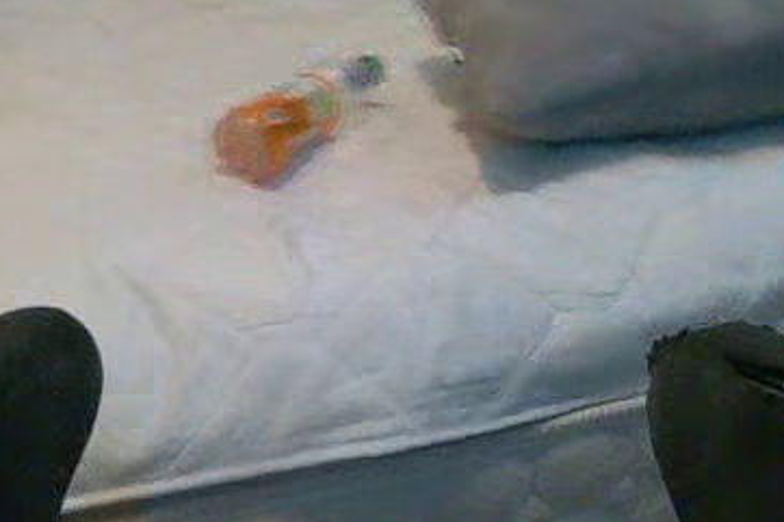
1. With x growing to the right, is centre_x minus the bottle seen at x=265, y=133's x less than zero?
no
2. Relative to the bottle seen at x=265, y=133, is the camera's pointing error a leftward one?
no
